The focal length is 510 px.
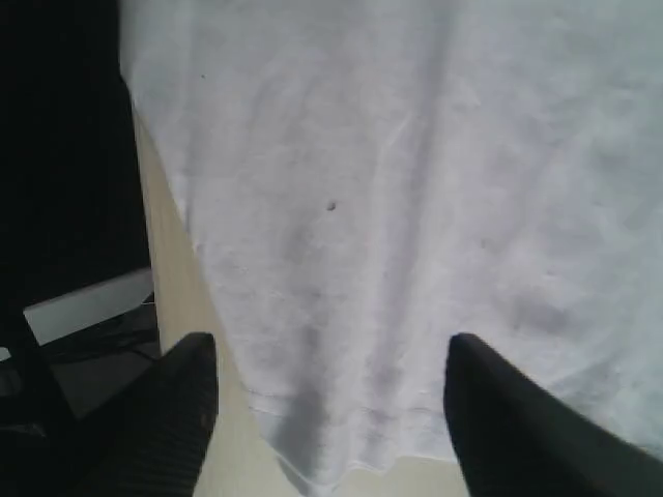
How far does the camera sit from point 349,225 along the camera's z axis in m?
0.188

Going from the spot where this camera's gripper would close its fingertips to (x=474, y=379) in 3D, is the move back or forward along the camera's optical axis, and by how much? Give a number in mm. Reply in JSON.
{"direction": "back", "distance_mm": 20}

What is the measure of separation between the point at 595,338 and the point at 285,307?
0.128 m

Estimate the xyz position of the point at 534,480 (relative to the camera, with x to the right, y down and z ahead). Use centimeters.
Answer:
(3.0, 3.7, 7.6)

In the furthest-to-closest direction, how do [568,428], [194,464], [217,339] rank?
[217,339] > [194,464] > [568,428]

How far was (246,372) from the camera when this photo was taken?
19.8cm

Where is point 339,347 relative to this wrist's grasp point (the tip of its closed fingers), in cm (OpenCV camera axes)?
(0.3, 1.2, 7.9)

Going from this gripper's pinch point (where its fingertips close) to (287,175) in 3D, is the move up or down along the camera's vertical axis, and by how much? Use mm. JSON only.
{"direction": "up", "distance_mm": 53}

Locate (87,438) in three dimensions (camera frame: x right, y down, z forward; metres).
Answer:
(-0.035, 0.030, 0.074)

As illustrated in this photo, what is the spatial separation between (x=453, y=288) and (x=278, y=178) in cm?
8.0

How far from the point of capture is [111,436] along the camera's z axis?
7.5 cm

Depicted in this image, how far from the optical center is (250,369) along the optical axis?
0.197 meters

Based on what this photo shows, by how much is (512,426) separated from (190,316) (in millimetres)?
135

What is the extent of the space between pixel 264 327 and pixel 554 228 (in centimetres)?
11.8

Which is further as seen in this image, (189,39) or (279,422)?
(279,422)

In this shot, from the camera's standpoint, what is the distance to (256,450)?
206 mm

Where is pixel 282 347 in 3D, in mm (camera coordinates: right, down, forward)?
(-18, 45, 196)

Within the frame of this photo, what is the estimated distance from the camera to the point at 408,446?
0.701 ft

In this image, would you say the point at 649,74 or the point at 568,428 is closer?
the point at 568,428

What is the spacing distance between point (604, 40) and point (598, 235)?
0.073m

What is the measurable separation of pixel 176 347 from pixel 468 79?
135mm

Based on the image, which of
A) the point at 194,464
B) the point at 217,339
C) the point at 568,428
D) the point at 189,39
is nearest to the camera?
the point at 568,428

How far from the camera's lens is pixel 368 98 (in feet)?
0.586

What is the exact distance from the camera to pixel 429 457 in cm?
21.6

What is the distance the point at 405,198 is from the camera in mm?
189

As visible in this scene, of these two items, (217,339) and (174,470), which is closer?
(174,470)

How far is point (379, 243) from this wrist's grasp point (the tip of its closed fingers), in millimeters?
79
